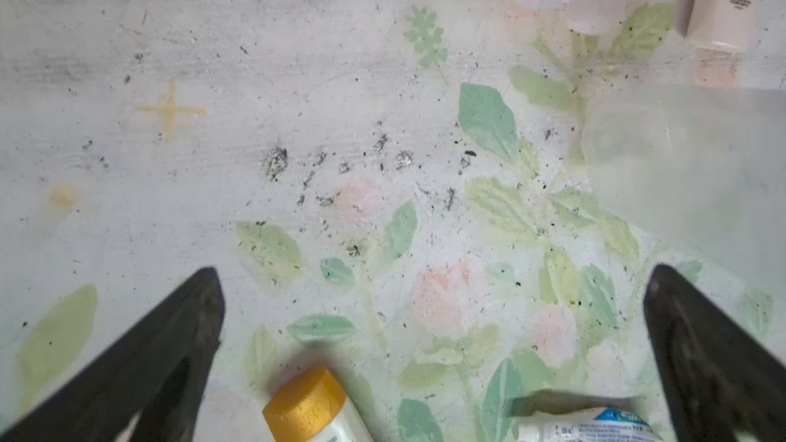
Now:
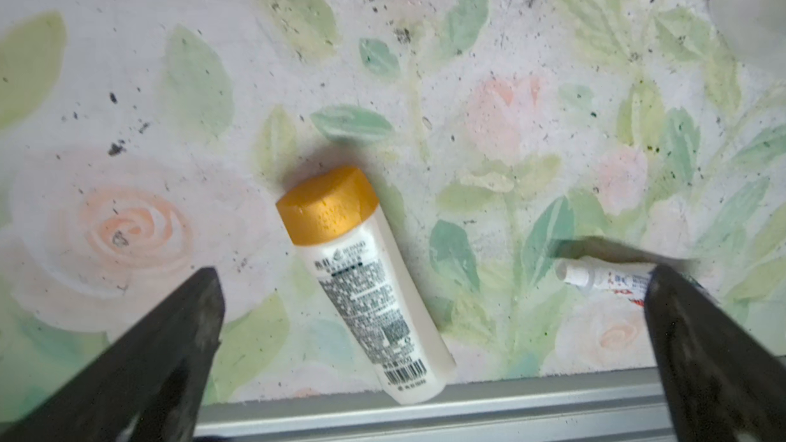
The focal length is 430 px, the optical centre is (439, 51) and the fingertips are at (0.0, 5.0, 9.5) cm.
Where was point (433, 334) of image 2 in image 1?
out of view
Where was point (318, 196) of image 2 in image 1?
[295, 402]
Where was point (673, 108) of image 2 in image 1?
[584, 266]
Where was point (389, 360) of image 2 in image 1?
out of view
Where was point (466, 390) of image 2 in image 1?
out of view
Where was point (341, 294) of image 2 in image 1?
out of view
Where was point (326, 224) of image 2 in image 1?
[302, 426]
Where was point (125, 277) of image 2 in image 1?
out of view
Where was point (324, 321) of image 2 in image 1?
out of view
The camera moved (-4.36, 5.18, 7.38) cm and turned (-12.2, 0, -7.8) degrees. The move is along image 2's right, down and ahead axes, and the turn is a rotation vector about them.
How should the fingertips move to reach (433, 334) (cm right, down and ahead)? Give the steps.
Match in image 1: out of view, so can't triangulate
Depth by eye: about 21.0 cm
Right of the camera: about -0.3 cm
Down from the camera: about 13.0 cm
From the fingertips = (right, down, depth) - fingertips = (-0.3, 13.0, 21.0) - (0.0, 5.0, 9.5) = (-0.3, 8.0, 11.5) cm
If I closed now, would that point be between the fingertips? no
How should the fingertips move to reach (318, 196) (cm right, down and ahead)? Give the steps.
Match in image 1: (295, 402)
Lens distortion: small, but non-square pixels can throw off triangulation
Depth by eye: about 17.9 cm
Right of the camera: about -5.0 cm
Down from the camera: about 5.7 cm
From the fingertips = (right, down, depth) - fingertips = (-5.0, 5.7, 17.9) - (0.0, 5.0, 9.5) = (-5.0, 0.7, 8.4) cm
If I closed now, would that point be between the fingertips? no
